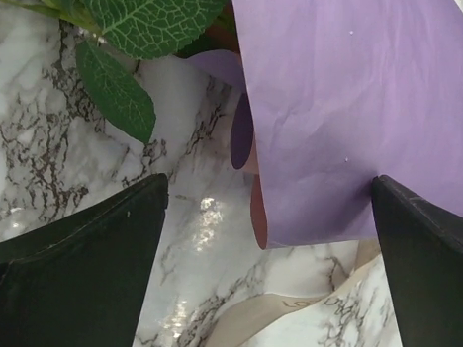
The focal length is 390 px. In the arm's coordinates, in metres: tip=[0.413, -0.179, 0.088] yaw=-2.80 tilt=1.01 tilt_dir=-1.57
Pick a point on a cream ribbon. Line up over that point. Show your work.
Cream ribbon: at (256, 313)
Spot straight below the gripper: (268, 184)
Error right in the image ≈ 0.026 m (measured parallel to the ground, though from here the point appears left of the landing spot)
Error up in the image ≈ -0.080 m
Image right, in the arm's axes = (cos(yaw), sin(yaw)) = (cos(-2.80), sin(-2.80)) = (-0.942, -0.335)
Image up, in the arm's axes = (-sin(yaw), cos(yaw)) = (0.335, -0.942)
Move = error right × image right + error up × image up = 0.026 × (-0.942, -0.335) + (-0.080) × (0.335, -0.942) = (-0.051, 0.067) m
New position = tip + move = (0.413, -0.179) + (-0.051, 0.067) = (0.362, -0.112) m
Distance to move = √((-0.051)² + 0.067²) = 0.084 m
Already lined up (within 0.02 m)? 0.084 ≥ 0.02, so no
